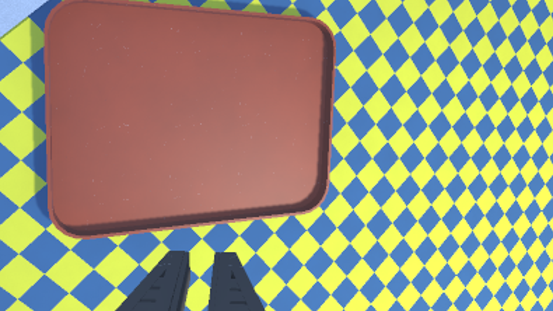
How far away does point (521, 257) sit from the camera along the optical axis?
61.7 cm

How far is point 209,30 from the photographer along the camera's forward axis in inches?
13.57

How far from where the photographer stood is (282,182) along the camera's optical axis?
0.411 m

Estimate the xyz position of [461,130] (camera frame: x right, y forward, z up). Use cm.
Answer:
(22.9, 51.7, 3.3)

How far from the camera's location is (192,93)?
13.76 inches

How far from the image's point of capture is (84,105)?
310 mm

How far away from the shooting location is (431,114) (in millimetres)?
490

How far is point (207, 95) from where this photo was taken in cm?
35.7

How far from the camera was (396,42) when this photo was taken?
447 mm

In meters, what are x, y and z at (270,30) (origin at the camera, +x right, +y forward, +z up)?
(-0.006, 0.372, 0.122)

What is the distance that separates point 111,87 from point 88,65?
0.083 feet

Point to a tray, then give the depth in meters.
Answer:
[184, 115], 0.350 meters
